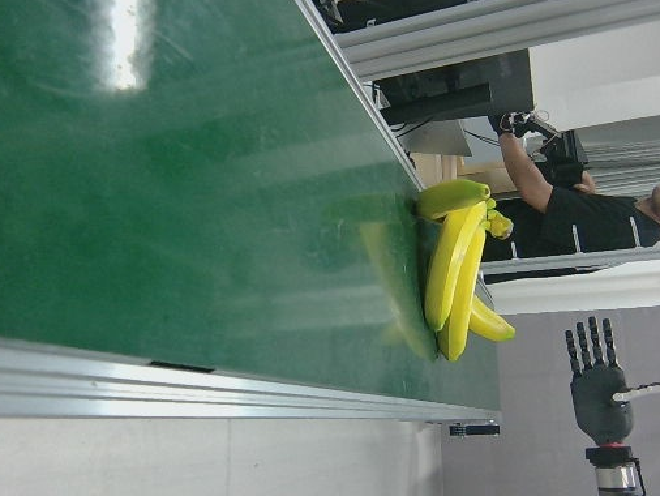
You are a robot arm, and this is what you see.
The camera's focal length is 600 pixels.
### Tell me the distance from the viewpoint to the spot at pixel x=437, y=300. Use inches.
27

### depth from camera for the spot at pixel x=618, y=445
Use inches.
48

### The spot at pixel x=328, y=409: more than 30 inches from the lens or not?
nope

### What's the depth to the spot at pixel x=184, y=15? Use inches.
10

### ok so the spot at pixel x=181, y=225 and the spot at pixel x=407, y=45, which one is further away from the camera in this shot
spot at pixel x=407, y=45

